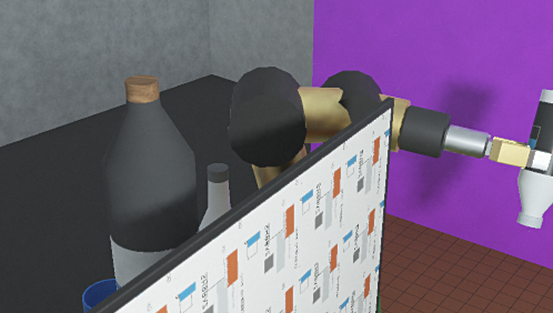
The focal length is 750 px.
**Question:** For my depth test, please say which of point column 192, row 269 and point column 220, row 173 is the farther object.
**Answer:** Point column 220, row 173

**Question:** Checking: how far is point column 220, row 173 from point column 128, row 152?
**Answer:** 37.4 centimeters

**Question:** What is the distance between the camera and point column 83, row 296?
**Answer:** 110.3 centimeters

